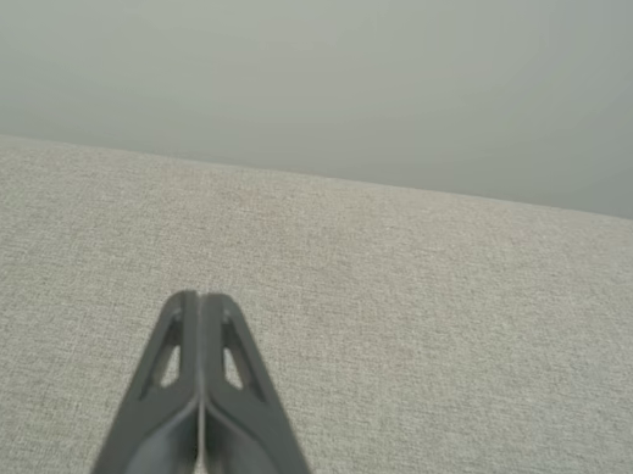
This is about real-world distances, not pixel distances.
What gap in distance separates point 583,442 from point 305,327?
0.435ft

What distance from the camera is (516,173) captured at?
28.12 inches

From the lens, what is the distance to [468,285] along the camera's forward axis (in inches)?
14.91

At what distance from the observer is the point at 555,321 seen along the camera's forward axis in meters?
0.368

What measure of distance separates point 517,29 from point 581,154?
161mm

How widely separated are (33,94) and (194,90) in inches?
7.57

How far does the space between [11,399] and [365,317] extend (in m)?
0.184

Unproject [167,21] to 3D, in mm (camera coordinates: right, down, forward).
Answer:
(-152, -223, 604)

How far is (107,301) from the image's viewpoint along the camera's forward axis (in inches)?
11.64

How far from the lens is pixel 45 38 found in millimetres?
608

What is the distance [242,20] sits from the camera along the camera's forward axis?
60.5 cm

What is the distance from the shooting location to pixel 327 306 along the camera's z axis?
33.3 centimetres

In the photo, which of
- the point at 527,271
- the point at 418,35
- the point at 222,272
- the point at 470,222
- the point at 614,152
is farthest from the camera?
the point at 614,152

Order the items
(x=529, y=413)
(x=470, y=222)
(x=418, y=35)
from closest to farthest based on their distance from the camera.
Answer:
(x=529, y=413), (x=470, y=222), (x=418, y=35)

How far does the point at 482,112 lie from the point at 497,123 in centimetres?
2.0

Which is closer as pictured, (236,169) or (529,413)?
(529,413)

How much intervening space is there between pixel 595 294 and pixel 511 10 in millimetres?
322

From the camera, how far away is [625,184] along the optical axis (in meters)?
0.726

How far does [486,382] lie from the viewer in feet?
1.025

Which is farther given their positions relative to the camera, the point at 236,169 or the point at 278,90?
the point at 278,90

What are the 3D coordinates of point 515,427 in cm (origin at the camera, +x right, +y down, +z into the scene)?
(8.7, 8.6, 29.3)

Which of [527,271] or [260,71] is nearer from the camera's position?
[527,271]

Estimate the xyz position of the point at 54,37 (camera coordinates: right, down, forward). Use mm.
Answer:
(-281, -219, 608)
